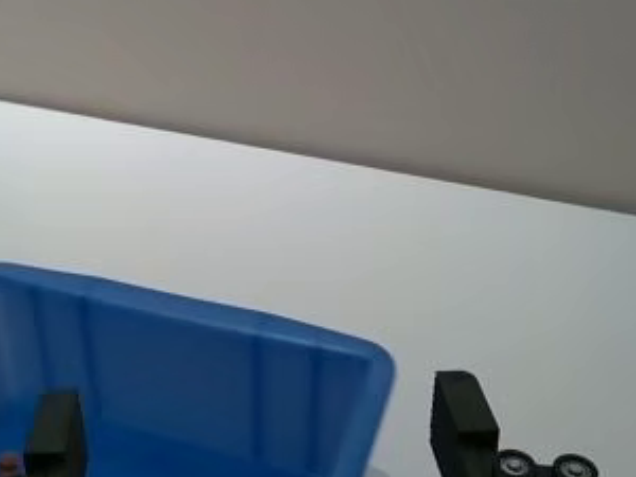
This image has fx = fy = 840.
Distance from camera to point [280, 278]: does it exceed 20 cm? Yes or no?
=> Yes.
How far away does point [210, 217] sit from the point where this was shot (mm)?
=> Approximately 507 mm.
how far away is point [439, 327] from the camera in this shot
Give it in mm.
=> Approximately 435 mm.
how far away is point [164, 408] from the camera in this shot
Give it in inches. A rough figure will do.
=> Approximately 14 in.
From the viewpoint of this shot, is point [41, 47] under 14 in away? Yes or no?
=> No.
